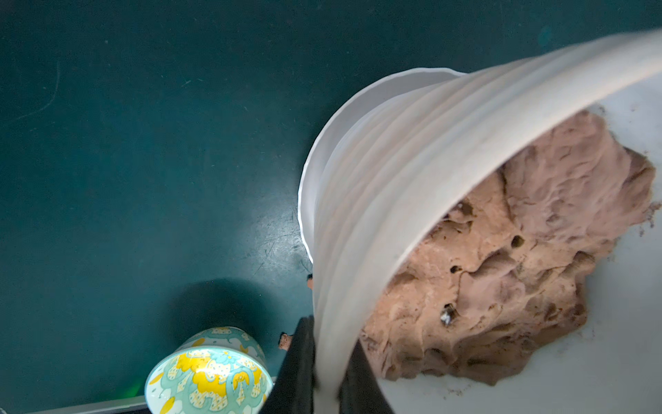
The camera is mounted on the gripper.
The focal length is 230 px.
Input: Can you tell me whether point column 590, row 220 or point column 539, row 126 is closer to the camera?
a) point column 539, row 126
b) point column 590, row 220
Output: a
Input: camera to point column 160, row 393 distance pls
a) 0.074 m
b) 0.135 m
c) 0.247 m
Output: c
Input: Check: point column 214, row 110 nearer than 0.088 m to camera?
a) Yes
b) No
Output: b
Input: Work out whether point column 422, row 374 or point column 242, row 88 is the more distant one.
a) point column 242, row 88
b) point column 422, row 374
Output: a
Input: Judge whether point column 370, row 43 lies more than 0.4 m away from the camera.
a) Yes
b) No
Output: b
